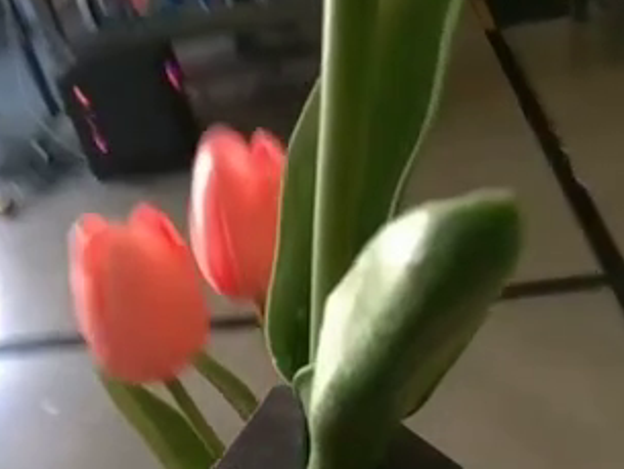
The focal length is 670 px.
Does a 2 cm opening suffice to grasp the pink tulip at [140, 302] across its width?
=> No
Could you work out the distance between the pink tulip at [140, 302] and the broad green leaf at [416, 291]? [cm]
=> That's roughly 10.5 cm.
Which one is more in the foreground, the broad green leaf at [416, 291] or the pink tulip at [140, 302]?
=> The broad green leaf, I think.
